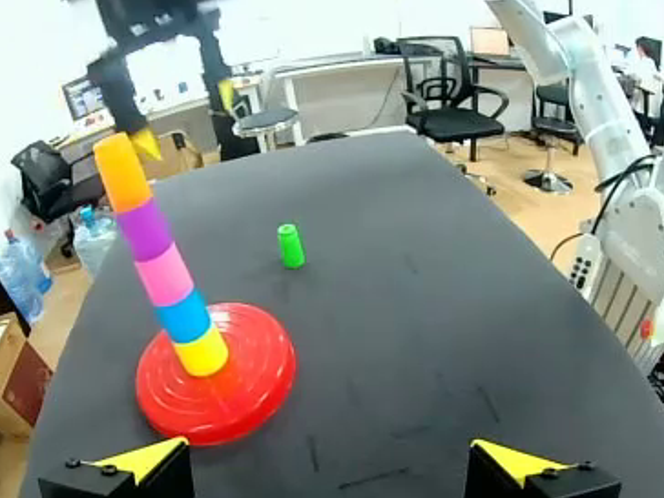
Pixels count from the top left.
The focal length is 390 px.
Operator: Check the photo: how much farther is the point at <633, 101> than the point at <435, 311>? Roughly is fine.
Robot: 202cm
Operator: Is it the case that the point at <363, 278> is closer to the camera than the point at <320, 124>?
Robot: Yep
Operator: At what distance from the camera does the point at <559, 161> appear? Roughly is fine.
Robot: 261cm
Operator: Where along the depth axis is the point at <610, 221>, counting from the camera? Roughly is fine.
Robot: 52cm
Operator: How far away does the point at <544, 208> sit from the point where this was shot? Roughly is fine.
Robot: 200cm
